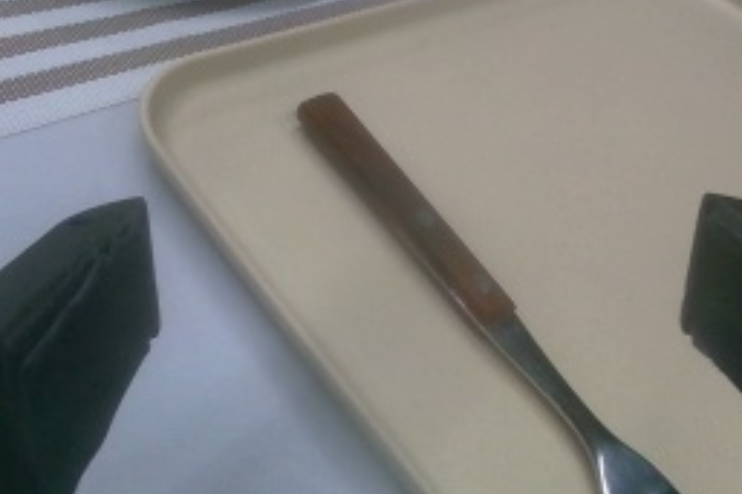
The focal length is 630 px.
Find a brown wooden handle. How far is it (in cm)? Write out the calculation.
Location: (339, 134)
Endpoints: (309, 98), (496, 318)
Size in pixels = √((496 − 309)² + (318 − 98)²) = 289 px
Physical size ≈ 9.8 cm
Depth = focal length × physical size / size in pixels = 630 × 9.8 / 289 = 21.4 cm
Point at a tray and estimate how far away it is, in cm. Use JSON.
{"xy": [584, 91], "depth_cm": 28.8}
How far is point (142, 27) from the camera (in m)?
0.247
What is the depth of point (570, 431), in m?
0.168
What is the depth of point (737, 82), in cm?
32.9
